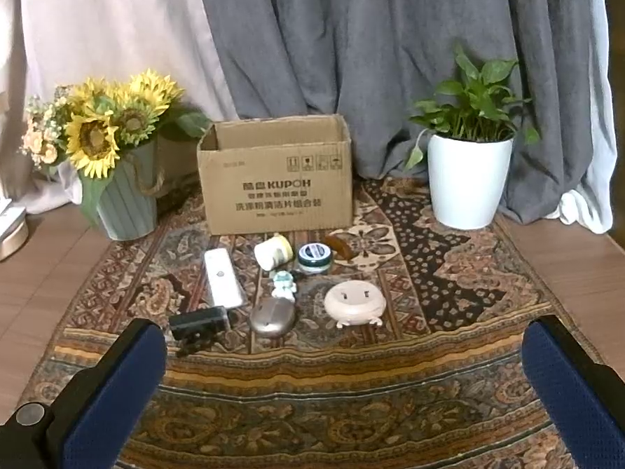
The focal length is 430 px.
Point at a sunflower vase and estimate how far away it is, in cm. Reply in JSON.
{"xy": [126, 198], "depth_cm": 61.9}
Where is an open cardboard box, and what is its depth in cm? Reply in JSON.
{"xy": [277, 180], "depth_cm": 63.0}
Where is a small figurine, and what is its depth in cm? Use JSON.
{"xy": [284, 285], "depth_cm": 52.4}
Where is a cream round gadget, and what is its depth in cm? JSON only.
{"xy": [355, 303], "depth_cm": 46.6}
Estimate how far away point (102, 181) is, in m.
0.528
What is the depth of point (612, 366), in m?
0.377
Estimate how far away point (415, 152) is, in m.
0.645
